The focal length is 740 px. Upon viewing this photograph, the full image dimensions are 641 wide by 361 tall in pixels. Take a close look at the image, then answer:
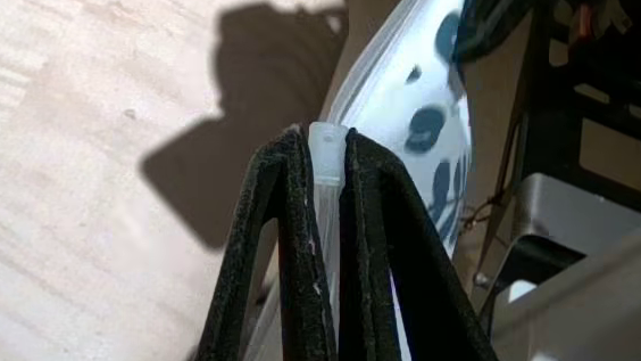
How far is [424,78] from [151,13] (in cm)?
22.4

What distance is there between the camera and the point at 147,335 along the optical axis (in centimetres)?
28.7

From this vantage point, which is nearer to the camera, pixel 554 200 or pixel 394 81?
pixel 394 81

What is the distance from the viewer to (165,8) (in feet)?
1.172

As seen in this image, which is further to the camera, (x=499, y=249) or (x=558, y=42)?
(x=558, y=42)

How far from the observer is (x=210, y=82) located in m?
0.348

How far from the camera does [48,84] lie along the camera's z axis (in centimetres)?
31.8

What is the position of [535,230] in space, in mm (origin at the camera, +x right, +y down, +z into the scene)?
(139, 33, 494)

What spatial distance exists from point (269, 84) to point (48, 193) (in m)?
0.119

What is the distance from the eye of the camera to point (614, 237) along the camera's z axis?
0.517m

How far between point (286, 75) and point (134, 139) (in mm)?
86

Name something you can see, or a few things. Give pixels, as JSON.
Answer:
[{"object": "bag", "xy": [429, 92]}]

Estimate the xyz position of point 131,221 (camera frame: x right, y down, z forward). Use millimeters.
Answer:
(-80, 17, 306)

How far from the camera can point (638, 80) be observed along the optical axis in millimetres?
590

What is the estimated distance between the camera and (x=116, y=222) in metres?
0.303

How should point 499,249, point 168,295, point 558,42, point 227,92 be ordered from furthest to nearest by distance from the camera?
point 558,42 → point 499,249 → point 227,92 → point 168,295

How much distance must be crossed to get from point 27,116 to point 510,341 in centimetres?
29.7

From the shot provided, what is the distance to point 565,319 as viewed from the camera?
396 mm
